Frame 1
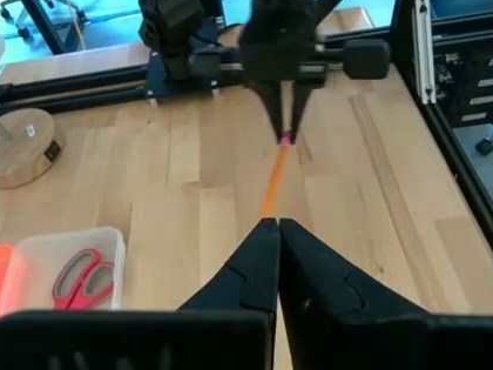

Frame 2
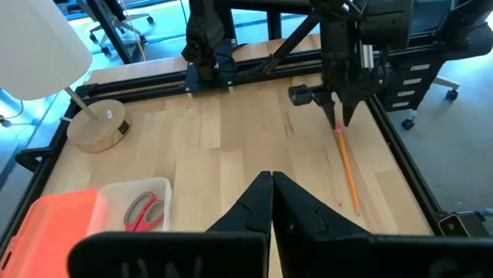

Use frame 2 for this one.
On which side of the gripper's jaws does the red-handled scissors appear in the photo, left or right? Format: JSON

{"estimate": "left"}

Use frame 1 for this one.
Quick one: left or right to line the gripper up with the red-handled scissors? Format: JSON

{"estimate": "left"}

